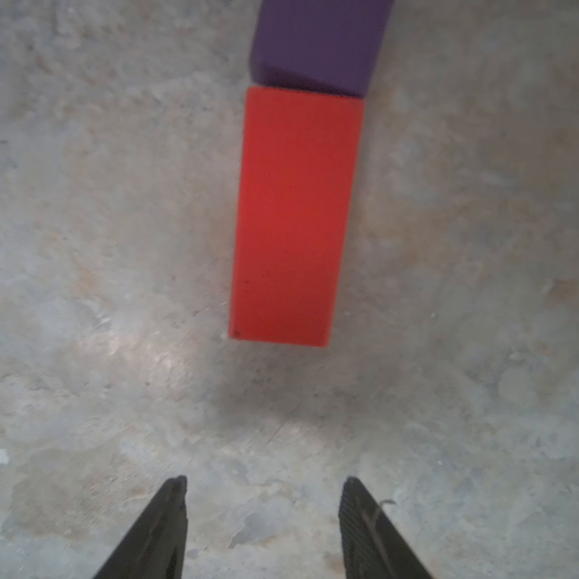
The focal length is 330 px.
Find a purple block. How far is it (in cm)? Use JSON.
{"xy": [318, 39], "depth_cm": 7.7}
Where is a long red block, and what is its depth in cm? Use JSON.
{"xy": [301, 133], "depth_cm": 8.1}
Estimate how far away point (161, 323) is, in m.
0.110
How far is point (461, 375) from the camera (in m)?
0.114
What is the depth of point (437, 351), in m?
0.112
